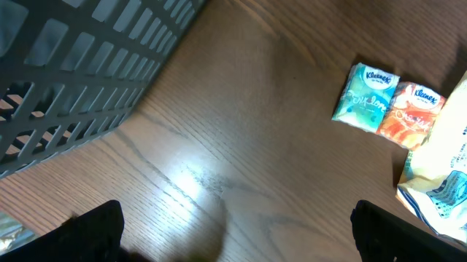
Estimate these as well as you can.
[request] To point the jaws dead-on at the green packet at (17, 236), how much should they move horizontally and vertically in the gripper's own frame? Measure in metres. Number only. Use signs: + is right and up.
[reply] -0.33, -0.23
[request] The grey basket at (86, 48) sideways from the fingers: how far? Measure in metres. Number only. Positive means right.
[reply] -0.10
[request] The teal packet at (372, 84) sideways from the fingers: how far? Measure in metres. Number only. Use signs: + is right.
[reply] 0.16
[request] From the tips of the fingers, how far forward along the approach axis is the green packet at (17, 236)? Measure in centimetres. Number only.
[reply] 18
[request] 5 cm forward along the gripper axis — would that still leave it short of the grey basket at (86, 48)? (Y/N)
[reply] Y
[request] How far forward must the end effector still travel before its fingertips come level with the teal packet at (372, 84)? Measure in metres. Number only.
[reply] 0.21
